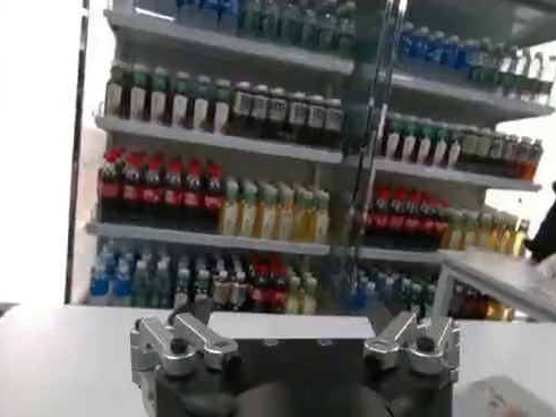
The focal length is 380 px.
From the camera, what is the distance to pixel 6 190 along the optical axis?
5.608ft

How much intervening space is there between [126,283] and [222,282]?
34.0 cm

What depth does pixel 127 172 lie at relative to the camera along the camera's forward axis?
1.278m

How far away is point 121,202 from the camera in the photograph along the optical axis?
1.285 meters

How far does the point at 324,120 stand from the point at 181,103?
0.535 m

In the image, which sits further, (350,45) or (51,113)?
(51,113)

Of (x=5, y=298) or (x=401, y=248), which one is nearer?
(x=401, y=248)

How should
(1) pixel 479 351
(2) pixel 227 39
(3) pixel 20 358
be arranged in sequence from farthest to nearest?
(2) pixel 227 39
(1) pixel 479 351
(3) pixel 20 358

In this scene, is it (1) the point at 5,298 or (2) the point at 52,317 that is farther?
(1) the point at 5,298

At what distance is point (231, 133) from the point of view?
4.542ft

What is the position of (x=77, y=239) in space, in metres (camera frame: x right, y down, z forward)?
(-0.661, 0.103, 1.208)

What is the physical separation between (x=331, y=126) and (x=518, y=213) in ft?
3.955

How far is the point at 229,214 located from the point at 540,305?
0.988 m

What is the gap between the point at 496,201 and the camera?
80.14 inches

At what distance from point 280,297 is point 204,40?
0.972m

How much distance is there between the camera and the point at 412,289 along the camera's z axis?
1.597 meters

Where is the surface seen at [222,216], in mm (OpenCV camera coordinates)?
(-206, 31, 1381)

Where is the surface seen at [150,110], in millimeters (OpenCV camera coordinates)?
(-446, -341, 1292)

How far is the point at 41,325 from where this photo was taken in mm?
490

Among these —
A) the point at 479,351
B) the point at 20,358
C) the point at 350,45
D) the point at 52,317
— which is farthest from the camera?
the point at 350,45

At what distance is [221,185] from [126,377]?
0.993 m

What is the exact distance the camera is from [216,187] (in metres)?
1.357

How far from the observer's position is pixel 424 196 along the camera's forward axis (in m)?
1.690
